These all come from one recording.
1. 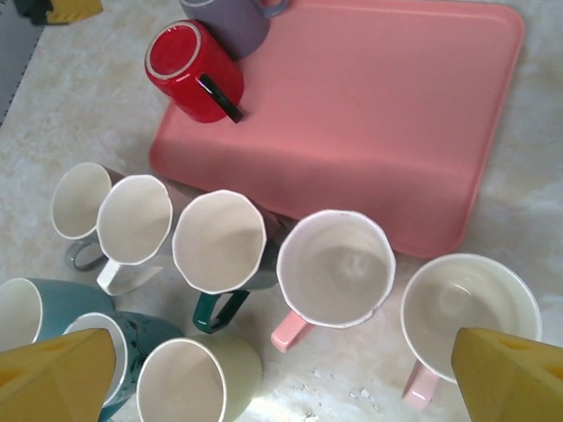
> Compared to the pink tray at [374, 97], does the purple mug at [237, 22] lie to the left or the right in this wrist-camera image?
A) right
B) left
B)
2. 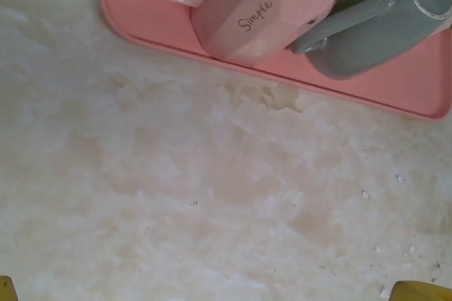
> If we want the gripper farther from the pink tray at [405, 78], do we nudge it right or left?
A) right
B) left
B)
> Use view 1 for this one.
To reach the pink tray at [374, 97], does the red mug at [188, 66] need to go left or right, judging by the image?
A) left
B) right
B)
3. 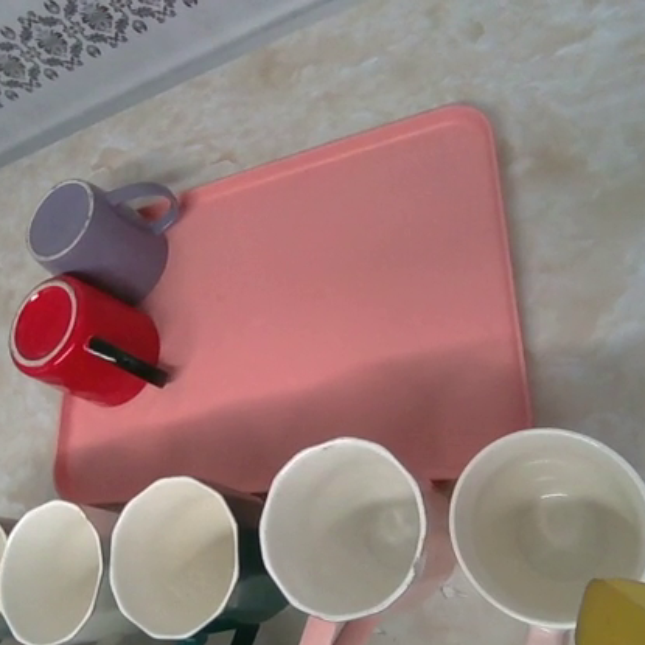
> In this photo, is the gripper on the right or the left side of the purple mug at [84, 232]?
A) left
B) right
B)
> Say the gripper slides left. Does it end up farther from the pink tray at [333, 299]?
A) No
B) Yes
B)
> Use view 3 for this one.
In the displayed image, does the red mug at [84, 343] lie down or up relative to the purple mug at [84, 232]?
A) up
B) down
B)
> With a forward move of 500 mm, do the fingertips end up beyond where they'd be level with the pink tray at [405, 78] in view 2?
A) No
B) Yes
B)
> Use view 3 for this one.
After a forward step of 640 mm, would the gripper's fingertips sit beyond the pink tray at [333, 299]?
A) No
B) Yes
B)
